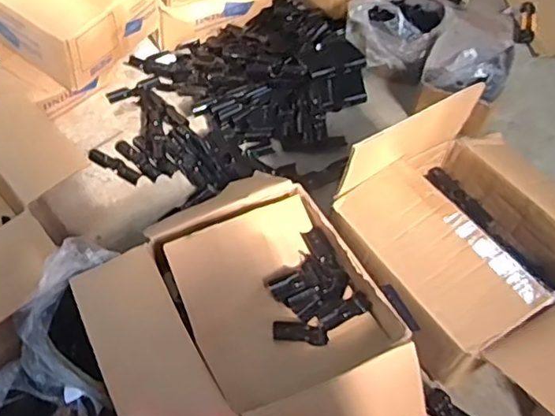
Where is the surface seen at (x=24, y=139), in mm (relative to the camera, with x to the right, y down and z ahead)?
(-458, -124, 990)

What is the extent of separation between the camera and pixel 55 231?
3.480 ft

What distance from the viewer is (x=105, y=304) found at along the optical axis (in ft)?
2.766

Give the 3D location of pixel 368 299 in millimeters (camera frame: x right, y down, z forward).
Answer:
(133, 142, 932)

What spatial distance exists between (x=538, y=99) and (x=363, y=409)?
0.832 meters

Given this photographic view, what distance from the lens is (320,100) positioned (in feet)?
4.130

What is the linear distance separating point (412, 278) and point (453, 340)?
3.98 inches

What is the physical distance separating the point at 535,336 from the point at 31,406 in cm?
73.6

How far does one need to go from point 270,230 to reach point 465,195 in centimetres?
37.6

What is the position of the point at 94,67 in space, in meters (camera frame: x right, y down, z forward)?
(-0.378, -0.291, 1.150)

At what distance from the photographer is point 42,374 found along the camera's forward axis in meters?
0.851

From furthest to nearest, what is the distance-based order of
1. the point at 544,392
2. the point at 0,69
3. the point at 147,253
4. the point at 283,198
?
the point at 0,69, the point at 283,198, the point at 147,253, the point at 544,392

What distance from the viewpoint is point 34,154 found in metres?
0.991

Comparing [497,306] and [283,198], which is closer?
[497,306]

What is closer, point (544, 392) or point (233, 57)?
point (544, 392)

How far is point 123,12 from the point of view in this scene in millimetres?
1123

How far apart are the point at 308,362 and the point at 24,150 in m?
0.608

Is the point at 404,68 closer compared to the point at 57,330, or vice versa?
the point at 57,330

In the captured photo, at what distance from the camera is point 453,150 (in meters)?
1.094

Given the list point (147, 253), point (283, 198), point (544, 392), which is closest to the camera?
point (544, 392)

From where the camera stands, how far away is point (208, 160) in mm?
1151

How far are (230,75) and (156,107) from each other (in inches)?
6.97

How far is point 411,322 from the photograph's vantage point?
0.919 m
